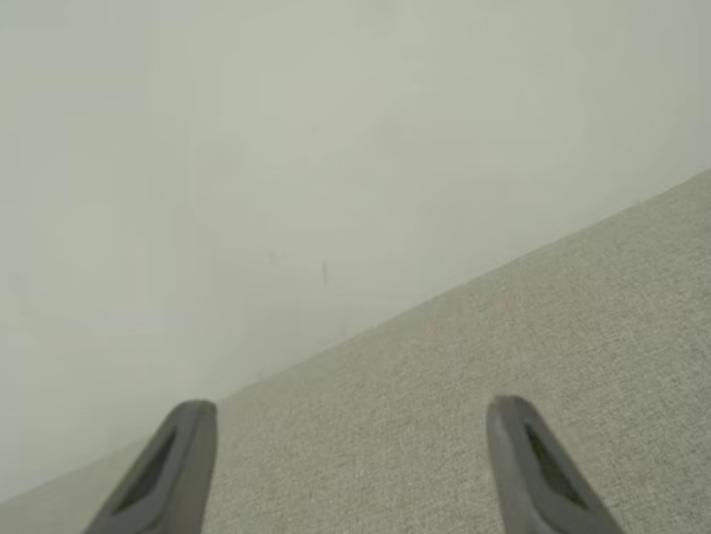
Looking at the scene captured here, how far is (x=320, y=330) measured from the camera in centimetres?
67.2

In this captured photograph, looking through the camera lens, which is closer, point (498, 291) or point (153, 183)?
point (498, 291)

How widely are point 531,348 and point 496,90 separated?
31.2cm

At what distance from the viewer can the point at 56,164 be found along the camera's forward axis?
2.101 feet

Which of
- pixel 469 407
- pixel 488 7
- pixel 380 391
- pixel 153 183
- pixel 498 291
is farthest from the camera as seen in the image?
pixel 153 183

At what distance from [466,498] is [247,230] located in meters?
0.427

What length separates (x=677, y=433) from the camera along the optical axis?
238 mm

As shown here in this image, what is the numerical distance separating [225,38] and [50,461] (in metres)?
0.492

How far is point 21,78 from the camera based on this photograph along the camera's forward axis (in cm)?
61.8

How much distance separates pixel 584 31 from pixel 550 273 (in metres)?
0.254

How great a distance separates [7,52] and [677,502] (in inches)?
24.31

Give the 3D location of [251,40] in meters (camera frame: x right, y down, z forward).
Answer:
(-0.082, -0.178, 0.594)

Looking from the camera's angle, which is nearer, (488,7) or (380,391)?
(380,391)

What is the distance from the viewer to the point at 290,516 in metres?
0.311

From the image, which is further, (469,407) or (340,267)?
(340,267)

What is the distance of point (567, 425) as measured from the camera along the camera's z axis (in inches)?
10.64

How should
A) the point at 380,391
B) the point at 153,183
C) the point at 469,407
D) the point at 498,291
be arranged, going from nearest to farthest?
the point at 469,407 → the point at 380,391 → the point at 498,291 → the point at 153,183

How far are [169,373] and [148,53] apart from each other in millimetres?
299

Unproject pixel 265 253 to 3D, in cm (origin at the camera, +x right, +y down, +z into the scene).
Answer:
(-8.3, -1.1, 65.1)

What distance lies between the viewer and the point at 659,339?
29.1cm

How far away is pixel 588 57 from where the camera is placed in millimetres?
575

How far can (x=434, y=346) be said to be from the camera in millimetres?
396

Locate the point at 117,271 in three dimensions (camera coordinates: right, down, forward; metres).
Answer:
(-0.227, 0.006, 0.669)
